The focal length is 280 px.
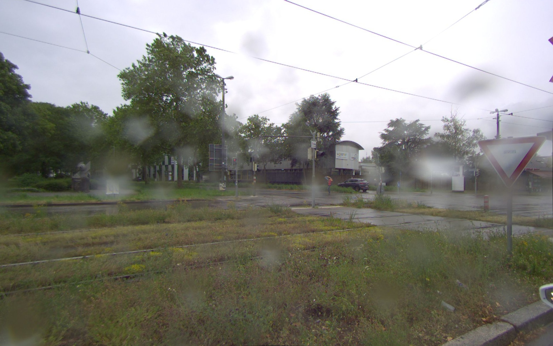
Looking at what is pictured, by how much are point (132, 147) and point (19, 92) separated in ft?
37.4

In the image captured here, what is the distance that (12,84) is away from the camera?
71.0ft

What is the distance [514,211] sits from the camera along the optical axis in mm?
12859

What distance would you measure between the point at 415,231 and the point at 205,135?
3332 cm

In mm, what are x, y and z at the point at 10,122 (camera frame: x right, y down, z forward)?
(-21316, -3995, 22577)

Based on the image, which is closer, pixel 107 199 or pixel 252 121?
pixel 107 199

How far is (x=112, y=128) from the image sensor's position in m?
40.8

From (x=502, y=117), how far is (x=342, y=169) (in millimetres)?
55655

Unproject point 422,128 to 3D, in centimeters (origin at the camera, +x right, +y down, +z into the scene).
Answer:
(253, -79, 497)

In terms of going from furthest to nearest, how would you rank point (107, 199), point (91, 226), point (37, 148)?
point (37, 148), point (107, 199), point (91, 226)

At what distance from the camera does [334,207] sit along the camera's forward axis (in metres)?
13.6

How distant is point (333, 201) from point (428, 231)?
29.9 feet

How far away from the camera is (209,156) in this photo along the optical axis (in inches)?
1132

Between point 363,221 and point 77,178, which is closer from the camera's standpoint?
point 363,221

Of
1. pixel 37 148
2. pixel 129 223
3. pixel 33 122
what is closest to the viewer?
pixel 129 223

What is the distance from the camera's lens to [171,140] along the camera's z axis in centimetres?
3311

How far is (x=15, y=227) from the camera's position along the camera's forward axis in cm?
742

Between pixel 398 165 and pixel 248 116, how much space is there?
99.0 ft

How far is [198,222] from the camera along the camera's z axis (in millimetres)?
8688

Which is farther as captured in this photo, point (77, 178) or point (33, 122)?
point (77, 178)

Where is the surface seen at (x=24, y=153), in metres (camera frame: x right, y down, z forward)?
(-35.65, -2.87, 39.85)

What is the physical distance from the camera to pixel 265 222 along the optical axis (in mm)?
8552

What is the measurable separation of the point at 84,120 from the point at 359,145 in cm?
6234
